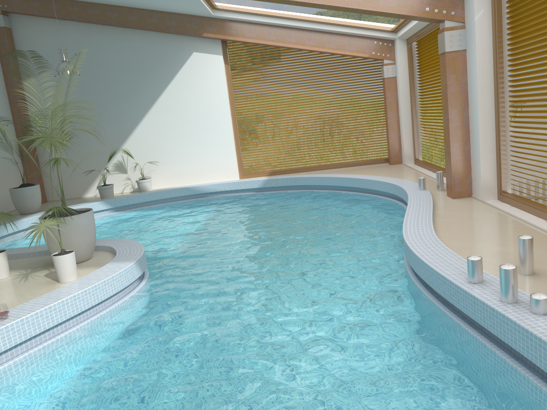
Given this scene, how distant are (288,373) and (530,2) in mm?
5406

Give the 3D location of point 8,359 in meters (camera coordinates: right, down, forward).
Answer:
(-2.34, 1.36, 4.18)

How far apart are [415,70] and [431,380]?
9.70m

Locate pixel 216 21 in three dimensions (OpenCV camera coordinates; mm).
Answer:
(-1425, -4565, 11752)

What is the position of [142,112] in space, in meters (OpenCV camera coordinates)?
(-3.47, -2.45, 12.59)

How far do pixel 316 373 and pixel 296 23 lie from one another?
973 cm

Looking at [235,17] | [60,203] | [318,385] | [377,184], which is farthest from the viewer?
[60,203]

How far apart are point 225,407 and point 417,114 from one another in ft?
32.8

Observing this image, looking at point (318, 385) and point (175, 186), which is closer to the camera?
point (318, 385)

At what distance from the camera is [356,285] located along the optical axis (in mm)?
4925

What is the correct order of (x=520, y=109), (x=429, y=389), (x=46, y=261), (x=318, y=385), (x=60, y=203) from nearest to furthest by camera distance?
(x=429, y=389) < (x=318, y=385) < (x=46, y=261) < (x=60, y=203) < (x=520, y=109)

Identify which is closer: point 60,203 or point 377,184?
point 377,184

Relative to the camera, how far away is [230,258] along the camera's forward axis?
6488 mm

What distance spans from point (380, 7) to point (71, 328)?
5.81 meters

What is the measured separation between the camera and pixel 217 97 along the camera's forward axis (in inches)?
489

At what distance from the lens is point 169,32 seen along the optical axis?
12.0 metres

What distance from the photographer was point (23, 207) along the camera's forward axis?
11073 millimetres

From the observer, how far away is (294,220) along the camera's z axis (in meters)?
8.32

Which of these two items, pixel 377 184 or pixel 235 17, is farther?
pixel 235 17

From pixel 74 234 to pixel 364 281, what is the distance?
11.9 ft

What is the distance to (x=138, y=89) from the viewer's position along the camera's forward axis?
12.5 meters

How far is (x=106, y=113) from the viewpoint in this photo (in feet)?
41.5

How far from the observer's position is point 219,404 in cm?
313
